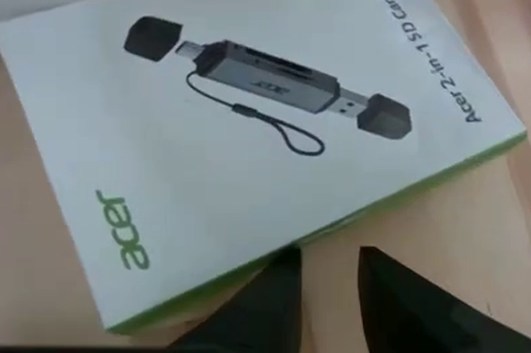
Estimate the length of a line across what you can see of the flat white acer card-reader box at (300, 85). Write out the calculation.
True size ≈ 11.9 cm
Opposite edges: (50, 182), (453, 27)
Apparent size = √((453 - 50)² + (182 - 27)²) = 432 px
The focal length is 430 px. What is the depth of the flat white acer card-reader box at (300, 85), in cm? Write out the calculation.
Distance = focal length · true size / apparent size = 430 · 11.9 / 432 = 11.8 cm
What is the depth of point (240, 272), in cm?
10.4
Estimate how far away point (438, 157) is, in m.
0.115
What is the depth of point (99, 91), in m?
0.110
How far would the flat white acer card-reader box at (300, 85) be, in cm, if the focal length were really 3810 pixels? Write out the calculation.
Distance = focal length · true size / apparent size = 3810 · 11.9 / 432 = 105.0 cm
